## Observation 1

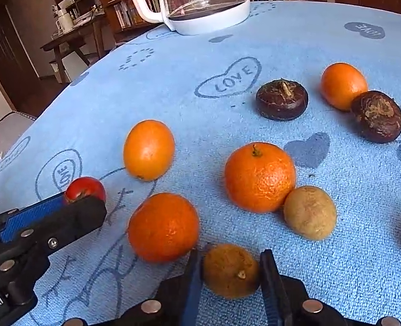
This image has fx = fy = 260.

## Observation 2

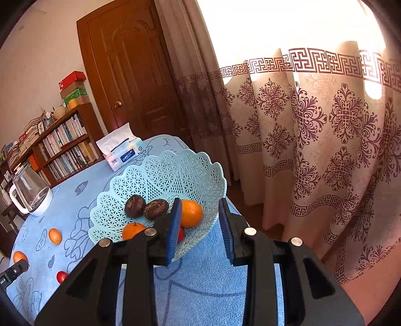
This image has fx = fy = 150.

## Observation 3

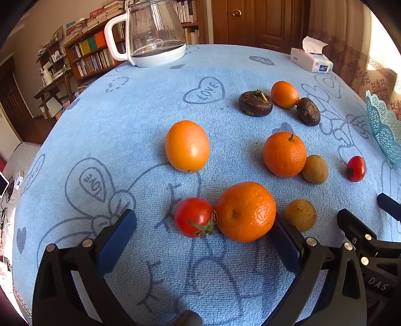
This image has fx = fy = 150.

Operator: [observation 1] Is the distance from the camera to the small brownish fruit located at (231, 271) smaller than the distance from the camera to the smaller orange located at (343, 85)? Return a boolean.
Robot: True
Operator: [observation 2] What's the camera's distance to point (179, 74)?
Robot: 949 mm
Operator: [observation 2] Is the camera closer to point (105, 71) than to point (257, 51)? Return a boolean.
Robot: False
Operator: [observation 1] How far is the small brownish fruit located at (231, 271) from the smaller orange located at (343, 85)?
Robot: 153 mm
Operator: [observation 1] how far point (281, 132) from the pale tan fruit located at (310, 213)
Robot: 86 mm
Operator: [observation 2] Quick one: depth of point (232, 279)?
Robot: 124 mm
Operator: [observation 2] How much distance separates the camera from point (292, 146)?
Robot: 519 mm
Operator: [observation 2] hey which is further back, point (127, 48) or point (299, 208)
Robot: Point (127, 48)
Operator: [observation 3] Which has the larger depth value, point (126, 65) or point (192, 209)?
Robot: Point (126, 65)
